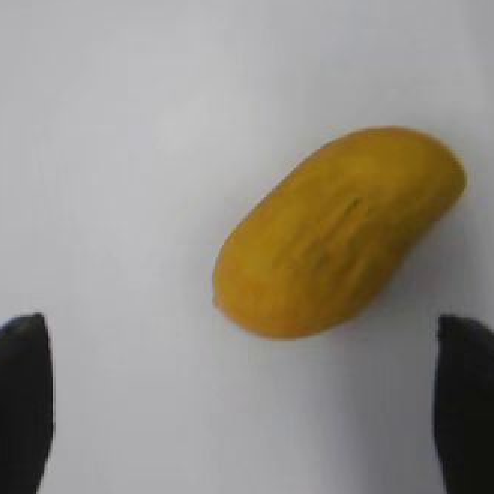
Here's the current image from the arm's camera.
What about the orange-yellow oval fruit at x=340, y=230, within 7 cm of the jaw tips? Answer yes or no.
No.
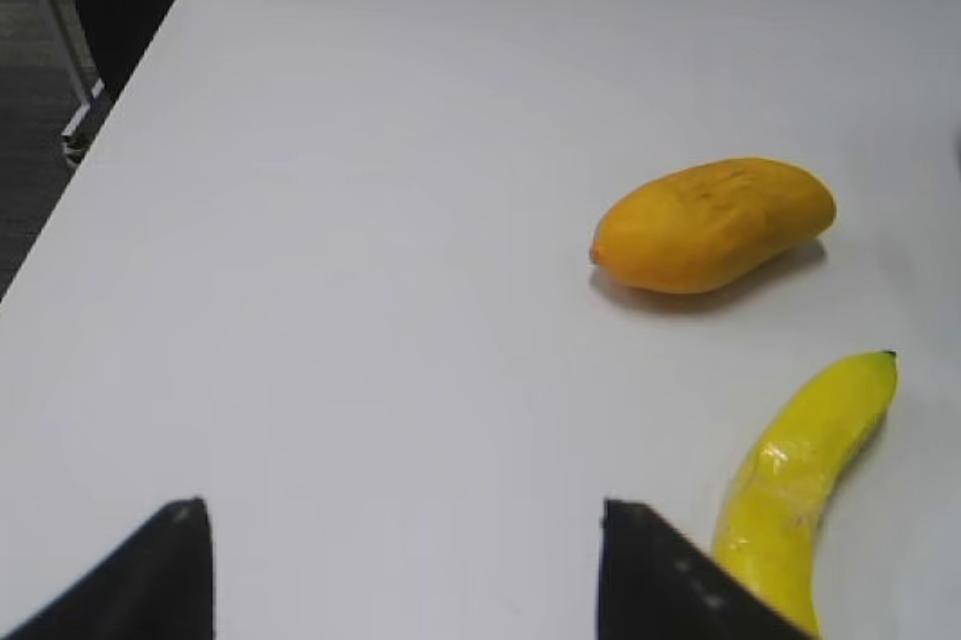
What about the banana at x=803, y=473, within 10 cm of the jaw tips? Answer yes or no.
No.
